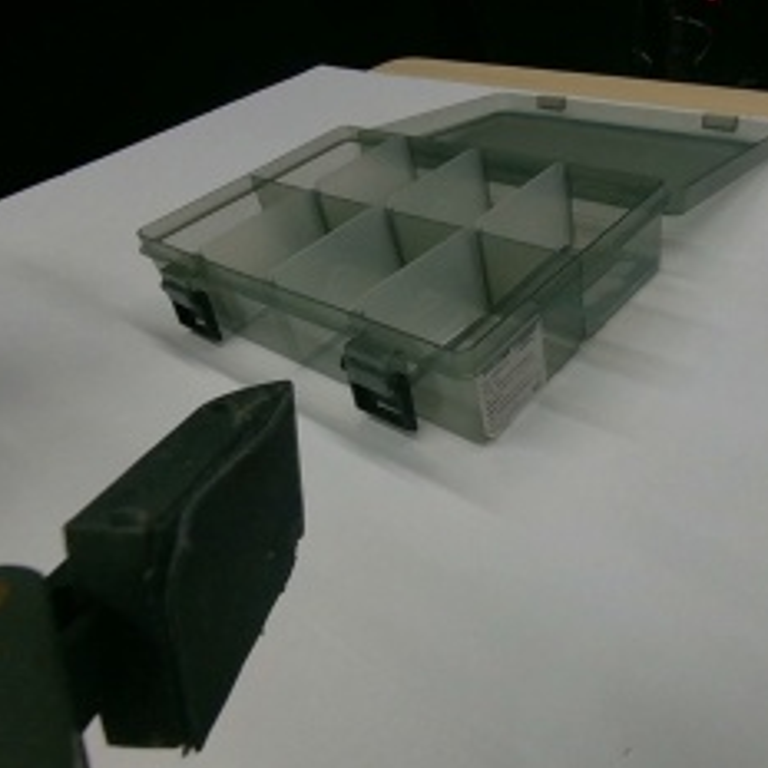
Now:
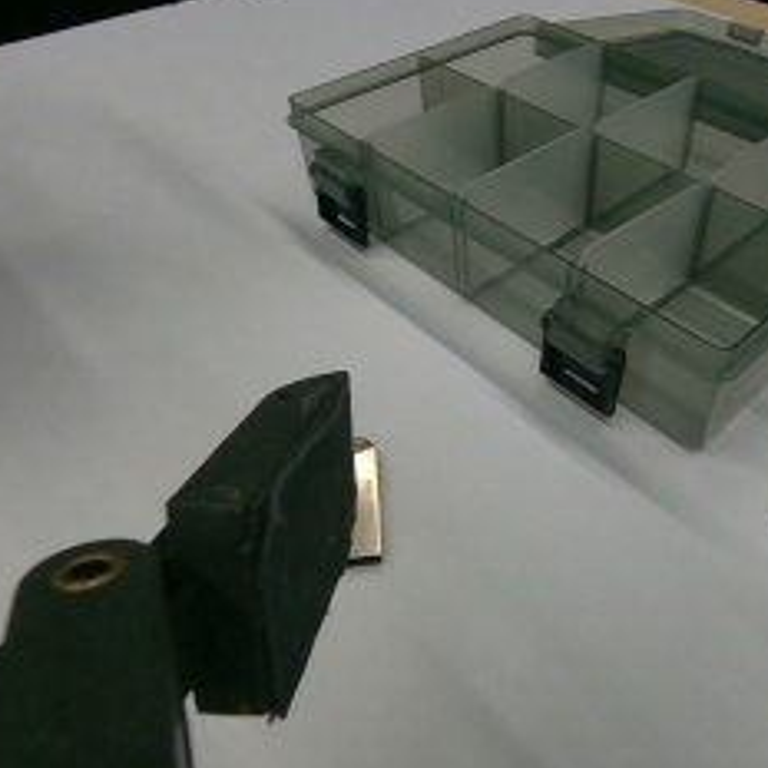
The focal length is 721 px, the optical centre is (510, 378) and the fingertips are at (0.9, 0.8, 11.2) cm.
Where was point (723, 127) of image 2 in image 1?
[511, 182]
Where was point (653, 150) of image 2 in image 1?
[442, 212]
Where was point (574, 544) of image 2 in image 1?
[382, 536]
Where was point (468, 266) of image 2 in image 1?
[296, 337]
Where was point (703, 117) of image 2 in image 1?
[495, 178]
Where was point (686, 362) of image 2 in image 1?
[449, 371]
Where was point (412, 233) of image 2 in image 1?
[258, 322]
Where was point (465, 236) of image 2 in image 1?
[283, 313]
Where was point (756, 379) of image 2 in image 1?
[528, 375]
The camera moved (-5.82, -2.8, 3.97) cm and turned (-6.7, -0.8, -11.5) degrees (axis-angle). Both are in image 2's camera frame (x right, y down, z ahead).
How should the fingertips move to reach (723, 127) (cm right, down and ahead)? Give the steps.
Match in image 1: (511, 182)
Lens distortion: small
Without the rotation = (511, 182) rotated by (6.7, 0.8, 11.5) degrees = (571, 94)
Disparity in x = 571 - 723 = -152 px
Pixels from centre = 571 - 510 = 61 px
Depth = (focal length × move right - pixels from centre × move ahead) / disparity = (721 × (-5.82) - 61 × 3.97) / (-152) = (-4196.22 - 242.17) / (-152) = -4438.39 / (-152) = 29.2 cm
Right of the camera = (x - centre x) × depth / focal length = (723 - 510) × 29.2 / 721 = 8.6 cm
Down from the camera = (y - centre y) × depth / focal length = (127 - 378) × 29.2 / 721 = -10.2 cm
From the fingertips = (right, down, depth) - fingertips = (8.6, -10.2, 29.2) - (0.9, 0.8, 11.2) = (7.7, -11.0, 18.0) cm
Between the fingers? no
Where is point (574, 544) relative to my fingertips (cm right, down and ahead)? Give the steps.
Match in image 1: (382, 536)
Lens distortion: small
Without the rotation = (382, 536) rotated by (6.7, 0.8, 11.5) degrees = (374, 423)
Disparity in x = 374 - 574 = -200 px
Pixels from centre = 374 - 510 = -136 px
Depth = (focal length × move right - pixels from centre × move ahead) / disparity = (721 × (-5.82) - (-136) × 3.97) / (-200) = (-4196.22 - (-539.92)) / (-200) = -3656.3 / (-200) = 18.3 cm
Right of the camera = (x - centre x) × depth / focal length = (574 - 510) × 18.3 / 721 = 1.6 cm
Down from the camera = (y - centre y) × depth / focal length = (544 - 378) × 18.3 / 721 = 4.2 cm
From the fingertips = (right, down, depth) - fingertips = (1.6, 4.2, 18.3) - (0.9, 0.8, 11.2) = (0.7, 3.4, 7.1) cm
Between the fingers? no
